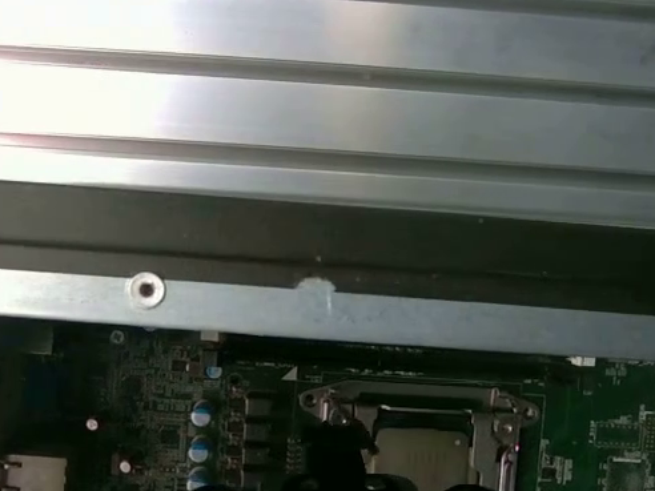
[request] Guess how far the point at <143, 108> is from the lens. Report lengths in mm.
[reply] 251 millimeters.
[request] how far away is the point at <131, 135> from the point at <192, 11>
Report lengths in mm.
[reply] 65 millimeters.
[request] How far off is the point at <230, 185> from whoever took this picture? Report lengths in mm.
[reply] 257 millimeters.
